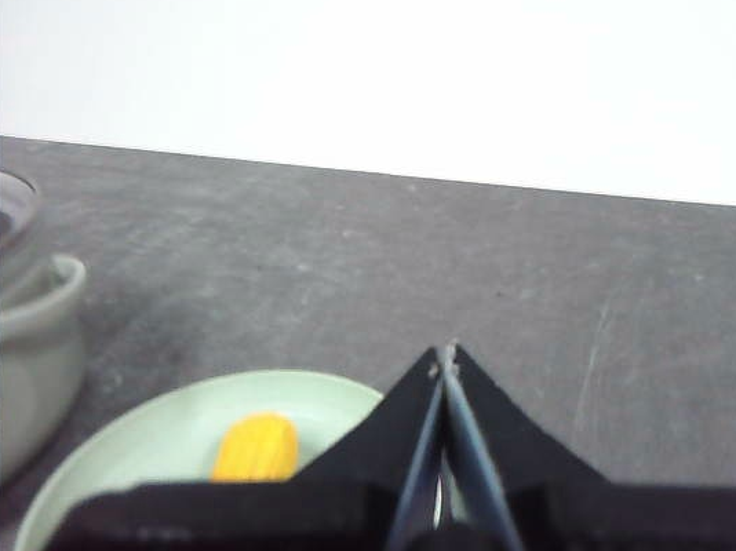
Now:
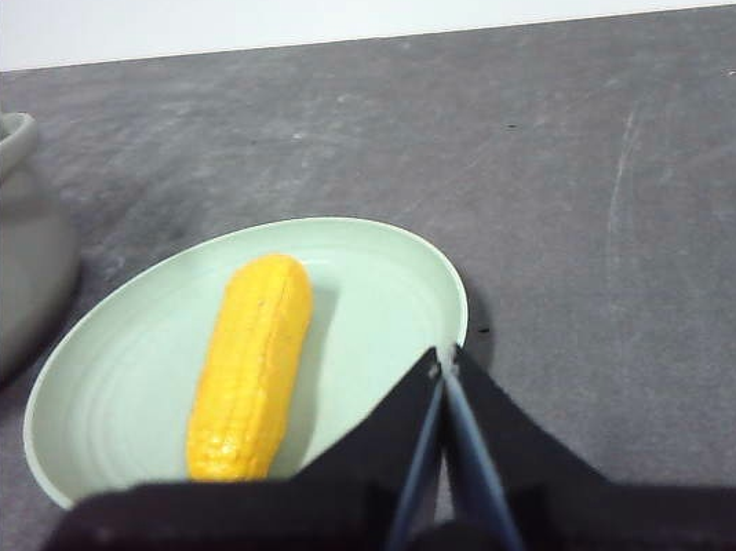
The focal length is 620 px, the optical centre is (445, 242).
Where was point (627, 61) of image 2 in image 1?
[609, 245]
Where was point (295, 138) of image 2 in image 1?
[299, 270]
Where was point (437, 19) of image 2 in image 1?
[443, 168]
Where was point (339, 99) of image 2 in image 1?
[344, 235]
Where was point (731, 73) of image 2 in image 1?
[698, 277]
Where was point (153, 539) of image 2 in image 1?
on the gripper
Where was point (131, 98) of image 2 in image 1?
[147, 195]
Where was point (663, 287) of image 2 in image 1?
hidden
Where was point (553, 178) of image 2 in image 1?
[530, 360]
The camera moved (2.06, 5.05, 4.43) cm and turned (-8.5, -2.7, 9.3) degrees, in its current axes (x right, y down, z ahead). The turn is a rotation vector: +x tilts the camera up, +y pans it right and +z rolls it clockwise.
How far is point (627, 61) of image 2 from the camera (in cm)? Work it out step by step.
Same point in image 1: (609, 245)
Lens distortion: small
Corrected for the turn = (609, 245) rotated by (8.5, 2.7, -9.3) degrees = (634, 122)
Shift in y = 122 − 61 = 61 px
Pixels from centre = 122 − 242 = -120 px
Depth = (focal length × move down − pixels from centre × move ahead) / shift = (620 × 5.05 − (-120) × 4.43) / 61 = (3131 − (-531.6)) / 61 = 3662.6 / 61 = 60.0 cm
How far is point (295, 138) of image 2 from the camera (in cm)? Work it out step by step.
Same point in image 1: (299, 270)
Lens distortion: small
Corrected for the turn = (299, 270) rotated by (8.5, 2.7, -9.3) degrees = (328, 199)
Shift in y = 199 − 138 = 61 px
Pixels from centre = 199 − 242 = -43 px
Depth = (focal length × move down − pixels from centre × move ahead) / shift = (620 × 5.05 − (-43) × 4.43) / 61 = (3131 − (-190.49)) / 61 = 3321.49 / 61 = 54.5 cm
